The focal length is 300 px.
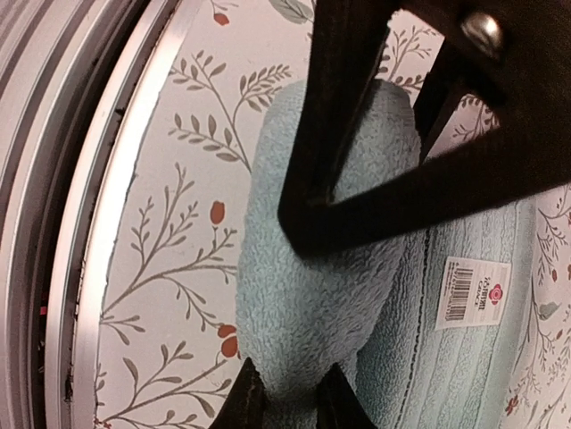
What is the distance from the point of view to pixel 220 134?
11.3cm

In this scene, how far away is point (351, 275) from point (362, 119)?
38 millimetres

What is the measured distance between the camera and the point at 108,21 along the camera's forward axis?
11.0 cm

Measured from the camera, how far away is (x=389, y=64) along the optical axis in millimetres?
129

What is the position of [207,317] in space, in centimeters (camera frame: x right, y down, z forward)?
(-3.0, 4.0, 10.8)

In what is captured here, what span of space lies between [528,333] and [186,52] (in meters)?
0.242

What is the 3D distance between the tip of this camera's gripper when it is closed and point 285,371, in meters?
0.023

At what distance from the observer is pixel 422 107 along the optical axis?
0.097 meters

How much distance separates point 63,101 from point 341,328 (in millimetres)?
143

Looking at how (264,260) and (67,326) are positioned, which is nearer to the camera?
(264,260)

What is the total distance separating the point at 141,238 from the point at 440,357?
141mm

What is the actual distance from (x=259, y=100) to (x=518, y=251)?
0.510 ft

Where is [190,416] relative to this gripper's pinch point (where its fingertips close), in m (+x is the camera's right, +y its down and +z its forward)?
(-0.042, 0.033, 0.010)

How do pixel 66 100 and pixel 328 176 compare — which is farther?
pixel 66 100

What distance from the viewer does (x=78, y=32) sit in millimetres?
104

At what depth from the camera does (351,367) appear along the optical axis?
0.275 ft

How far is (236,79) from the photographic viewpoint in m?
0.116

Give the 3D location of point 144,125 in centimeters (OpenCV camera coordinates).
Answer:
(-5.7, -3.4, 10.8)

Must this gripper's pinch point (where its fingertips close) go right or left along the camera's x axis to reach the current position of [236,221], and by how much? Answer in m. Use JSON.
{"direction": "left", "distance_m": 0.020}

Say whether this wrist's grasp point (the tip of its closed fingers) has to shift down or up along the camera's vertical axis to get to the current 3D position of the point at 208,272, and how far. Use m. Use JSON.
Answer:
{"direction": "up", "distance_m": 0.030}

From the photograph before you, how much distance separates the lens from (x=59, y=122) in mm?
107

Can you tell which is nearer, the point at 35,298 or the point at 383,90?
the point at 383,90

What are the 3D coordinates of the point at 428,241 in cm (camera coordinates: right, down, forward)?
(6.1, 1.3, 12.0)

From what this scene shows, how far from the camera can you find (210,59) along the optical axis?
0.374 feet

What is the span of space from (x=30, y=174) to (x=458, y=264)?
7.67 inches
